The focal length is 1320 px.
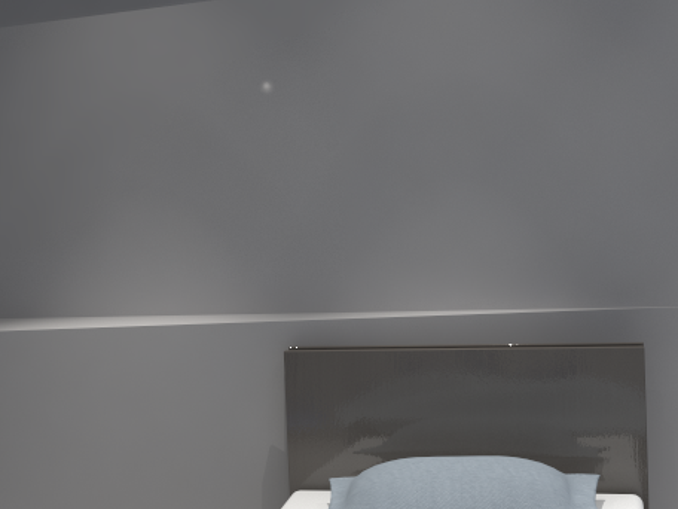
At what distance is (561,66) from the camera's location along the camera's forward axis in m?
3.83

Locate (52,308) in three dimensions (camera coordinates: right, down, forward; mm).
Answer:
(-921, 174, 4238)

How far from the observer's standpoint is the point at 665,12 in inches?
148

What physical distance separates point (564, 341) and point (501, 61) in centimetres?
84

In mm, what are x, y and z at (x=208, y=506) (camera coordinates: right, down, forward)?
(-397, 768, 4029)

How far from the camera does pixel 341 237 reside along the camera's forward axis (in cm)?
402

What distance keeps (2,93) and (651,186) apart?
2.04 meters

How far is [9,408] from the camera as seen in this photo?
405 cm

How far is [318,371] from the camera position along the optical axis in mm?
3854

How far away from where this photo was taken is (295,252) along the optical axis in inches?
160

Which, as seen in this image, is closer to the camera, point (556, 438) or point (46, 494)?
point (556, 438)

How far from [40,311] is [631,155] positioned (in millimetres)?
1916

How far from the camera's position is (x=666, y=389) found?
12.7 ft

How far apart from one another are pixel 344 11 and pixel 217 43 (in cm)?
41

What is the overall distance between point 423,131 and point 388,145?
0.11m

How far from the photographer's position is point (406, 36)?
3.91 m

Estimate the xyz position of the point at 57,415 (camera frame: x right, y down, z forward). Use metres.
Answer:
(-0.86, 0.49, 4.04)

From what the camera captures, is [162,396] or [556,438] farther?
[162,396]

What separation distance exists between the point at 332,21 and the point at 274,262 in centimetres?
76

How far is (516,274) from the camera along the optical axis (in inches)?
155
